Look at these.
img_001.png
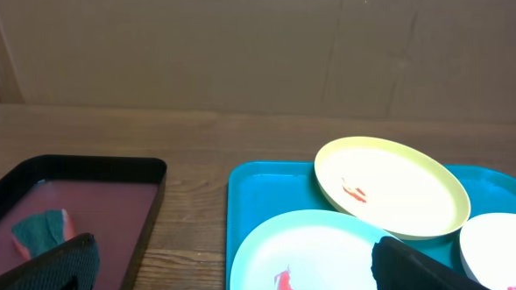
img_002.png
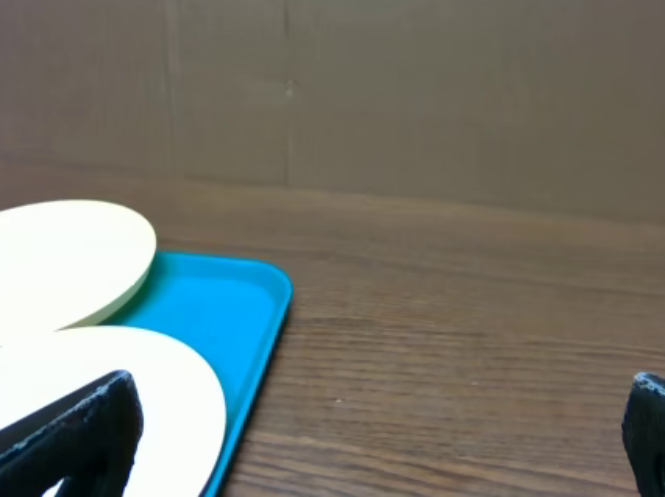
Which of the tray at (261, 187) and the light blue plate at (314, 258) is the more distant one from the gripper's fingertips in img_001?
The tray.
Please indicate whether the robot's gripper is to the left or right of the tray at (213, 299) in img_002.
Right.
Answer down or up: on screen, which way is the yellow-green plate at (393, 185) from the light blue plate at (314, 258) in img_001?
Up.
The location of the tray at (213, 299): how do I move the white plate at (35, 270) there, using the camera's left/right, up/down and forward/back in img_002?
15.1 cm to the right, 2.3 cm down, 0.5 cm back.
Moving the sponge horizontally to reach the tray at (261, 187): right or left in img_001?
Right.
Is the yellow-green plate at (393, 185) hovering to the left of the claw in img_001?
No.
